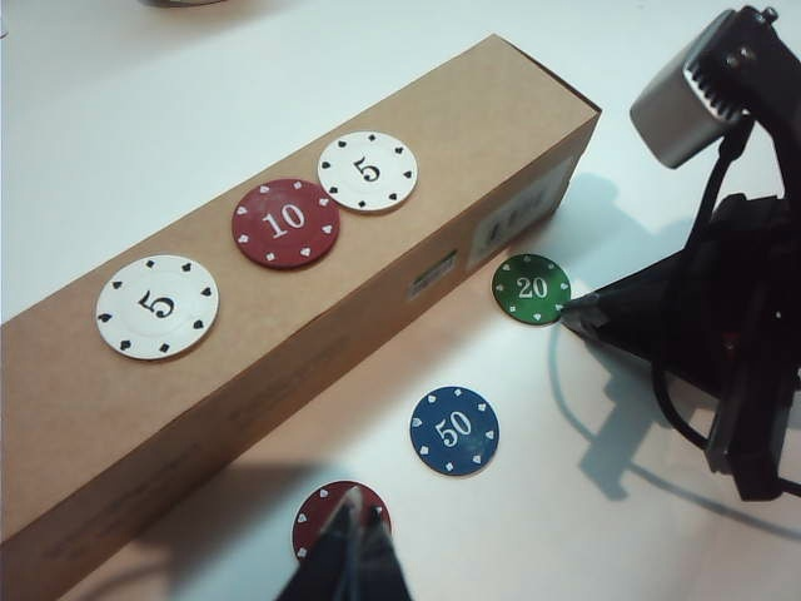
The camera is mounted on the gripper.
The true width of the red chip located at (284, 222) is four centimetres.
